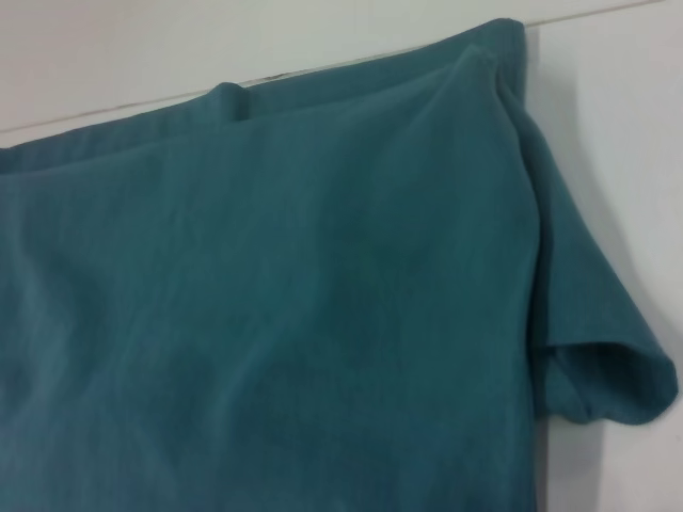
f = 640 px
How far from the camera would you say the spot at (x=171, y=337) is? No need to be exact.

about 30 cm

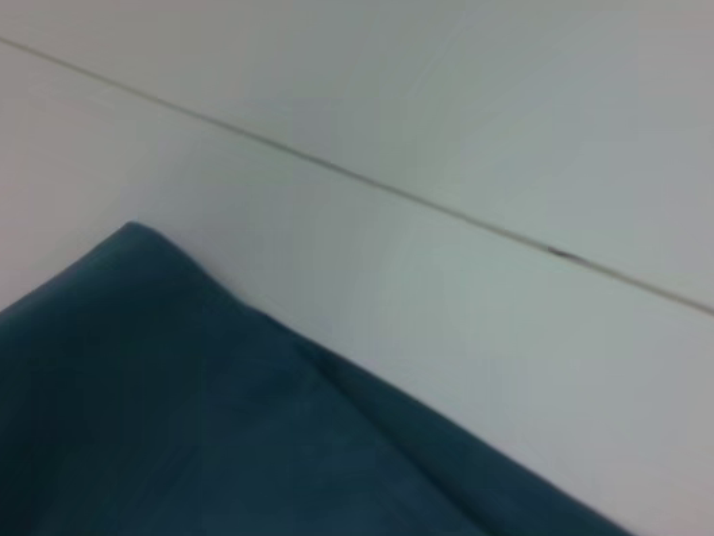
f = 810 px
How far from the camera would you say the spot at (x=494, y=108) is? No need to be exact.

about 39 cm

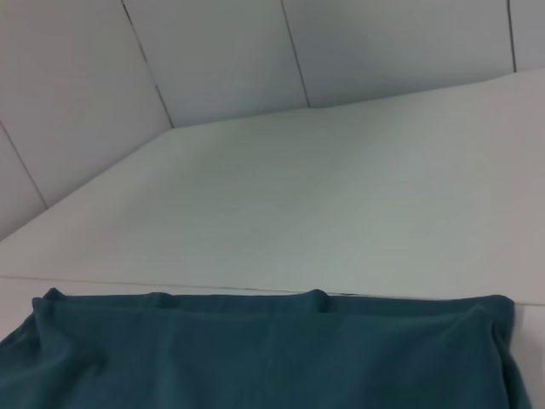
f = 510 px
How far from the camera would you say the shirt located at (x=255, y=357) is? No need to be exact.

about 44 cm

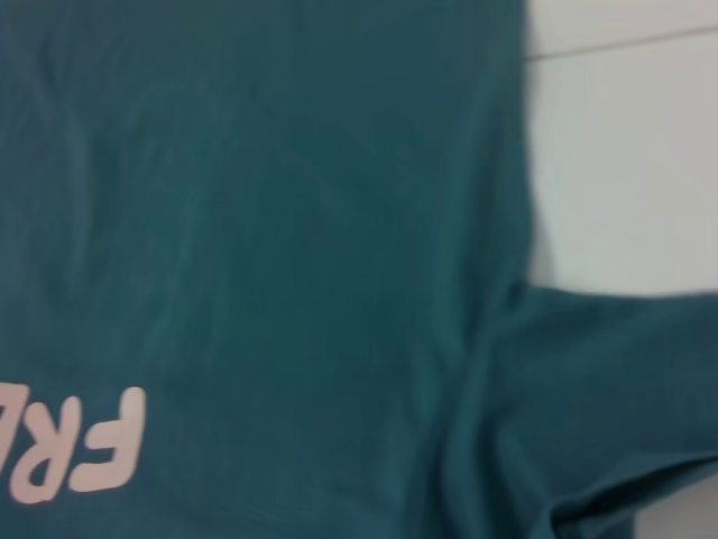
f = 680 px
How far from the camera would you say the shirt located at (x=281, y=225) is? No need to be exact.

about 35 cm

